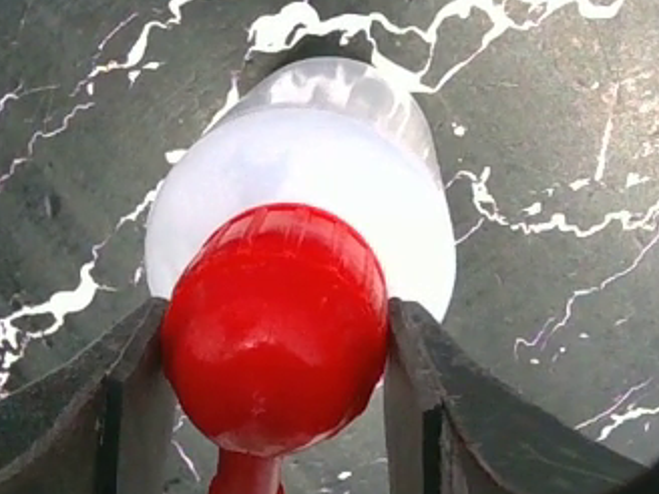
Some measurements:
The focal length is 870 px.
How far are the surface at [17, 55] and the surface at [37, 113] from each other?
18mm

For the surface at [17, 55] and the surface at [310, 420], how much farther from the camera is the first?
129mm

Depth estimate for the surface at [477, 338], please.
268mm

